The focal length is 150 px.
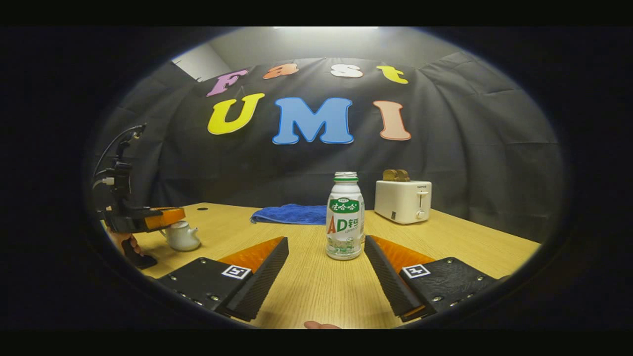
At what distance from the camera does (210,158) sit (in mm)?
560

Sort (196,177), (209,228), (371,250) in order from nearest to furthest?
(371,250) < (209,228) < (196,177)

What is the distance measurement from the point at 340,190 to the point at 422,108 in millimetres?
841

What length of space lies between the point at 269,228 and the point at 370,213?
1.316ft

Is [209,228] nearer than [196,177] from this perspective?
Yes

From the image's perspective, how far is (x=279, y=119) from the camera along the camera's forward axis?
58.6 centimetres

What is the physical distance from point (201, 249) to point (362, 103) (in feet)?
2.799

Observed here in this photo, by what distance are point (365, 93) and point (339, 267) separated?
0.798 meters

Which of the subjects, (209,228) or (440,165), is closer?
(209,228)

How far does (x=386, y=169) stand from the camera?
610 mm

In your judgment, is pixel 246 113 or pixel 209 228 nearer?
pixel 209 228

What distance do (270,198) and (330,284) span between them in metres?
0.530

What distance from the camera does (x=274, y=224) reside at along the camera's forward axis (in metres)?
0.433

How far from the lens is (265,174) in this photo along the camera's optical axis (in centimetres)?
62.4

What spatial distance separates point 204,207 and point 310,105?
737 mm

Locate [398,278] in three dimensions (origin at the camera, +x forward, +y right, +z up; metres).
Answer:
(0.067, 0.053, -0.064)

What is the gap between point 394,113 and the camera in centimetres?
56.5

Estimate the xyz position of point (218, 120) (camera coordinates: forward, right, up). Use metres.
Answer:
(0.529, -0.493, 0.394)

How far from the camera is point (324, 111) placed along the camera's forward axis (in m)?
0.580

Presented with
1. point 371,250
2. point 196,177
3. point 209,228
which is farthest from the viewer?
point 196,177

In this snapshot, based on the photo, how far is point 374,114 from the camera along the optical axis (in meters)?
0.574

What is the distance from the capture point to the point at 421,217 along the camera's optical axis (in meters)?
0.392

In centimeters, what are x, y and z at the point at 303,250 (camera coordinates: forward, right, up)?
(28.1, -2.7, -14.1)
